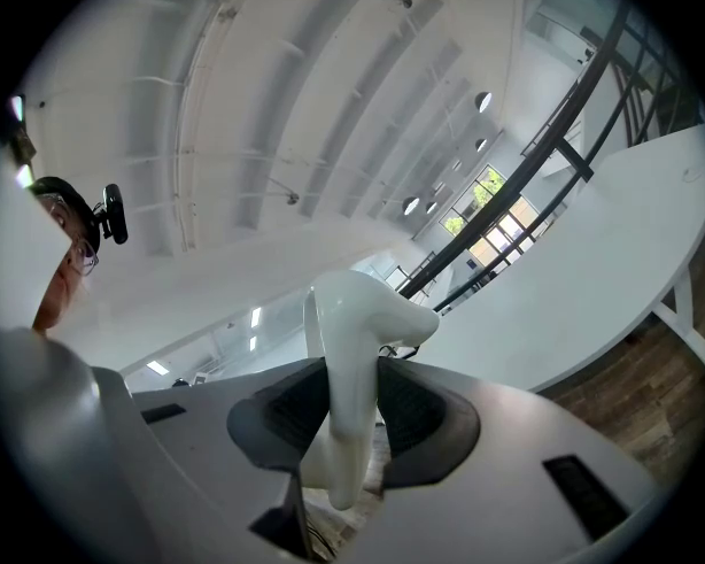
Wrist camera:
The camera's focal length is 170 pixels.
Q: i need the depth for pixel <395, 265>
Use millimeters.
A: approximately 6321 millimeters
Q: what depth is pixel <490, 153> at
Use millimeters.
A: approximately 4810 millimeters
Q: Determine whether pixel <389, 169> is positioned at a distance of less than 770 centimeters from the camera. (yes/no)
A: yes
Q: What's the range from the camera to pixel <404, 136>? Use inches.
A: approximately 150.3 inches
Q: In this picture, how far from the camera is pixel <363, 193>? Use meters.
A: approximately 4.968 meters
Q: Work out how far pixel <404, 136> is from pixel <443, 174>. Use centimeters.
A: approximately 289.6 centimeters
